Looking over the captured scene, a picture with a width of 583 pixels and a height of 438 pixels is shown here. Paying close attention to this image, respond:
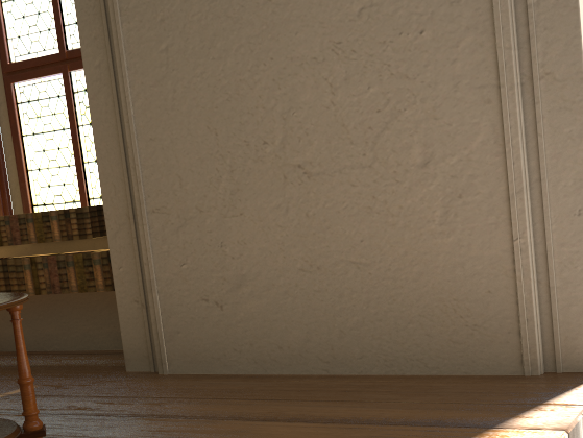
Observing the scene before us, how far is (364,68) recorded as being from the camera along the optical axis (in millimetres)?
6469

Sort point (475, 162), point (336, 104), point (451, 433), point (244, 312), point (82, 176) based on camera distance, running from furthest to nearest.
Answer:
point (82, 176)
point (244, 312)
point (336, 104)
point (475, 162)
point (451, 433)

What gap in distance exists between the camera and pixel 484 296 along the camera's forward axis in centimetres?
617

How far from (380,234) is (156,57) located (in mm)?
2291

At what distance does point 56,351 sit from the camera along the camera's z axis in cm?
950

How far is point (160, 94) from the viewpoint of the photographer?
24.1 feet

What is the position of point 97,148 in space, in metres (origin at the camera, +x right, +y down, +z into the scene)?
(-1.61, -0.58, 7.84)

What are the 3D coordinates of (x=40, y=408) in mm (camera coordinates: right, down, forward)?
(-1866, 1405, 6839)

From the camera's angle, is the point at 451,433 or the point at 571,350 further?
the point at 571,350

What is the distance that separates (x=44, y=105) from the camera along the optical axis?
928cm

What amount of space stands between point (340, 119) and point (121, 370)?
10.0 ft

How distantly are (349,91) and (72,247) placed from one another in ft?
13.0

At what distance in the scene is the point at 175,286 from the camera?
746 cm

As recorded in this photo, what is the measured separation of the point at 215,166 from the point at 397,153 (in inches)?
59.8

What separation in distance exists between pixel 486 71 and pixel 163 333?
3.35 metres

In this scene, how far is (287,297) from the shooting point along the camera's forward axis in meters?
6.95

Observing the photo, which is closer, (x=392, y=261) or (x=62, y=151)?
(x=392, y=261)

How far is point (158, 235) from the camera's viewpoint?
295 inches

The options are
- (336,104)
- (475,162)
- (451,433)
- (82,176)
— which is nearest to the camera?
(451,433)

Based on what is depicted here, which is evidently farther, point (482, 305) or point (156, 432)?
point (482, 305)

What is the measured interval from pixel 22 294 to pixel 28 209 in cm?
430

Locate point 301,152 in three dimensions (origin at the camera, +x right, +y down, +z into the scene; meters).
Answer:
(0.08, -0.48, 6.78)

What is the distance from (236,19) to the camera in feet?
22.8
